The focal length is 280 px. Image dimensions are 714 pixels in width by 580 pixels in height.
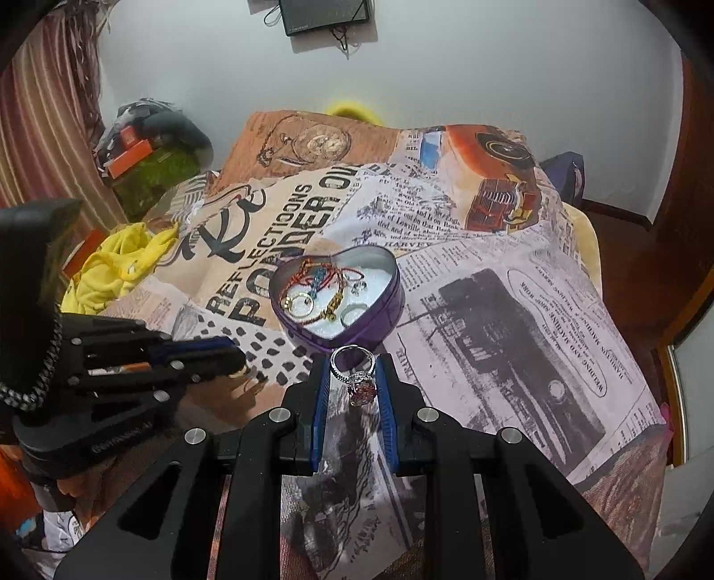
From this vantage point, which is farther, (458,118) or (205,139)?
(205,139)

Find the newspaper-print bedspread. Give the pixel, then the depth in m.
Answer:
(491,312), 0.188 m

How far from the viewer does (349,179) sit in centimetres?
35.0

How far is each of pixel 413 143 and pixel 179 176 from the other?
1.452 metres

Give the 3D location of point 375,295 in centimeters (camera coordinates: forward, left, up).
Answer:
(19.4, -2.0, 0.0)

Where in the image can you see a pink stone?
(357,379)

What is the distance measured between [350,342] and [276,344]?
7.2cm

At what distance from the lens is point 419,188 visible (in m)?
0.333

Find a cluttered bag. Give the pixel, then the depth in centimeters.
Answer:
(151, 156), 111.7 centimeters

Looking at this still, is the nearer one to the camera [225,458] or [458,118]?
[225,458]

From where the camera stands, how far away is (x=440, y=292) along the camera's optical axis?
0.703ft

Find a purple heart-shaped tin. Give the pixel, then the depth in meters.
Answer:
[388, 307], 0.188 meters

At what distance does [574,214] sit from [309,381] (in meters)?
0.498

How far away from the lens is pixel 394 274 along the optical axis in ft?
0.629

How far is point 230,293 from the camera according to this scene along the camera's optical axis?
0.250m

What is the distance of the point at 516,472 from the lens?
5.0 cm

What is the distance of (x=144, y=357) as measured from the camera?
0.441ft

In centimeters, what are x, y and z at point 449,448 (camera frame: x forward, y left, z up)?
(6.3, -2.7, -4.1)

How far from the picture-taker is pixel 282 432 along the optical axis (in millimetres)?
72

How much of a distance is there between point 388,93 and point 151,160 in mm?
1325

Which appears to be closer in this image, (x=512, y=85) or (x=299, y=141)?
(x=299, y=141)
